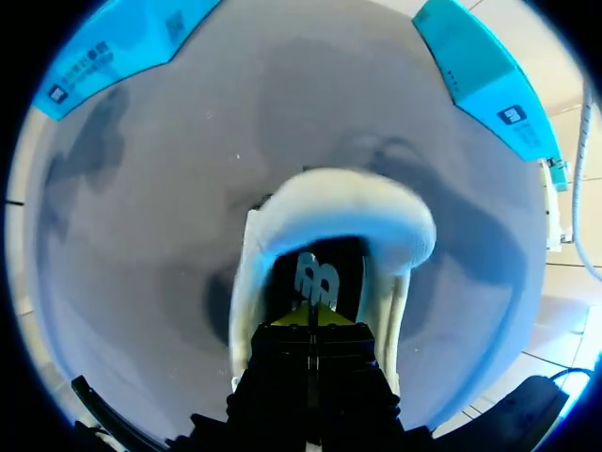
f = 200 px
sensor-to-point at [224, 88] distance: 5.6 in
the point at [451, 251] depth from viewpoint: 7.4 in
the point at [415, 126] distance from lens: 7.2 in
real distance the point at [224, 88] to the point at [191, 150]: 2.9 in
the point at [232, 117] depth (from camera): 5.7 in
